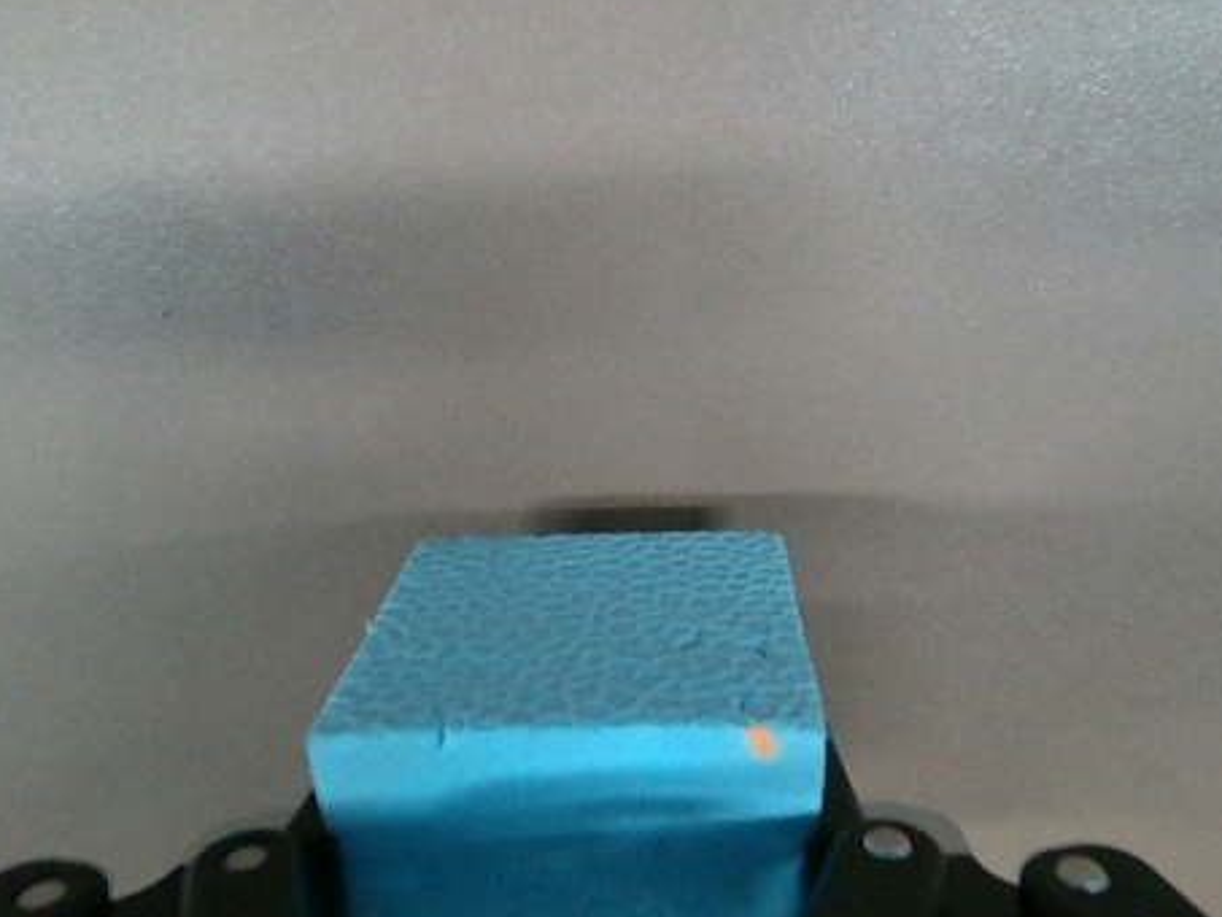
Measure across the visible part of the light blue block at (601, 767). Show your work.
Real size ≈ 5.7 cm
Edge pixels: (311, 767), (824, 767)
Apparent size = 824 − 311 = 513 px
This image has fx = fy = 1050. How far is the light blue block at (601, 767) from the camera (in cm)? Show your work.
Distance = focal length × real size ÷ apparent size = 1050 × 5.7 ÷ 513 = 11.7 cm
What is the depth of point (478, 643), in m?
0.133
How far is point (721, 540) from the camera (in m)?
0.164
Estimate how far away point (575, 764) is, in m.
0.114
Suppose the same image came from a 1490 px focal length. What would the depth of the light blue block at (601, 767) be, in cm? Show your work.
Distance = focal length × real size ÷ apparent size = 1490 × 5.7 ÷ 513 = 16.6 cm
